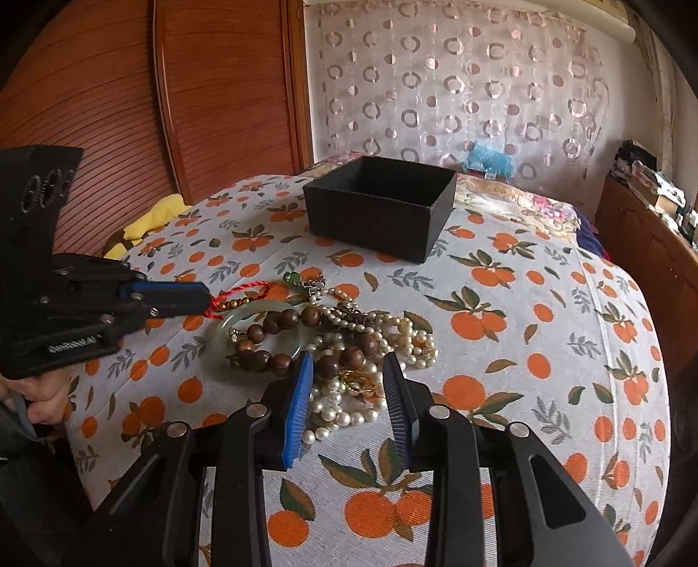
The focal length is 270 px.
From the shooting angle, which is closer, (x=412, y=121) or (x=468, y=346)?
(x=468, y=346)

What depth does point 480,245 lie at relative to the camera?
0.26 m

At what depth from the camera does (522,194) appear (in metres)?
1.08

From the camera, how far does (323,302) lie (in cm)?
20.8

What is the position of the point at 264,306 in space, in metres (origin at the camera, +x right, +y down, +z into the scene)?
(-0.066, 0.010, 0.206)

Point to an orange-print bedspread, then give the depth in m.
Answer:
[545,313], 0.182 m

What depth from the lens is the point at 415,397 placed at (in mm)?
85

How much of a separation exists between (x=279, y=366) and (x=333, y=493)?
0.253 ft

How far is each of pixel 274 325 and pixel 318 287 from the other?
0.172 ft

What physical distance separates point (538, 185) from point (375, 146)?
134.0 cm

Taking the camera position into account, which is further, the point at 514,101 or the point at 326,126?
the point at 326,126

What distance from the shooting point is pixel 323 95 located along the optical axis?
6.015 feet

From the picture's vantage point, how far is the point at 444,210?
253 mm

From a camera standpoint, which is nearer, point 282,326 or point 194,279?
point 282,326

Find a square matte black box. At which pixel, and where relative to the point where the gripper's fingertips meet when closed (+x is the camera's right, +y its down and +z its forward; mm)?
[379,208], offset (26, -109, 90)

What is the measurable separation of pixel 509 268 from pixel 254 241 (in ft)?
0.88

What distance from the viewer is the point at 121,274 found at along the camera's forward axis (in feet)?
0.42

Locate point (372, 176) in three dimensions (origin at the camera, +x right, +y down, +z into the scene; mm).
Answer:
(32, -152, 325)

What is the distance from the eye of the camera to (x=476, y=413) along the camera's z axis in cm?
13.3
